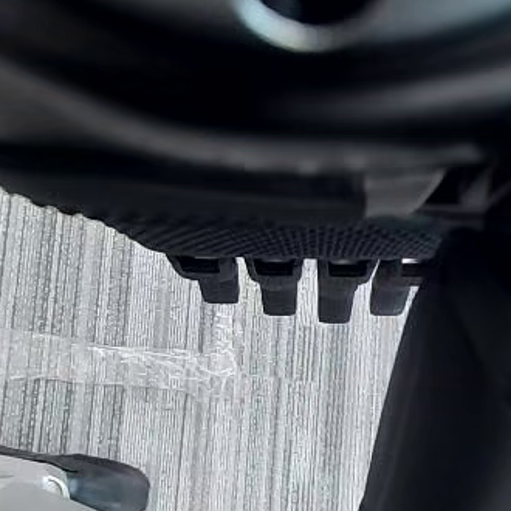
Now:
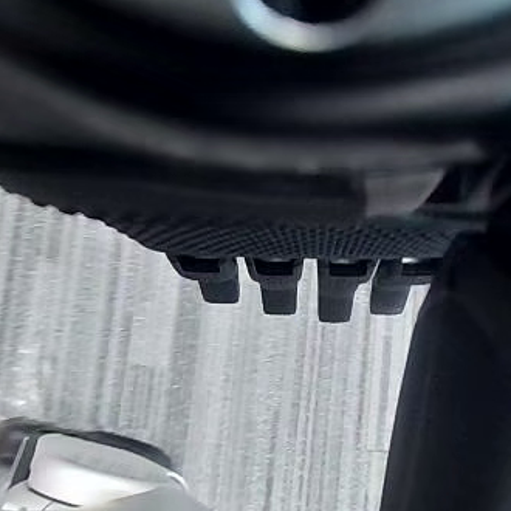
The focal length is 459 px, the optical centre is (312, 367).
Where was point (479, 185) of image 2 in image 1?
on the gripper
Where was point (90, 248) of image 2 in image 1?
hidden
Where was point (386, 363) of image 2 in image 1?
out of view
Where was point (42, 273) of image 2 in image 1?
hidden
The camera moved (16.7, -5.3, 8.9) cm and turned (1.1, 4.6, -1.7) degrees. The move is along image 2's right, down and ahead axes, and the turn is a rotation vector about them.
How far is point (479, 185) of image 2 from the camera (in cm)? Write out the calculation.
In image 1: it moves with the camera, so can't triangulate
Depth: about 4.9 cm
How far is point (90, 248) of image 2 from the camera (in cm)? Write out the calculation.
In image 1: hidden, so can't triangulate
Depth: about 56.3 cm
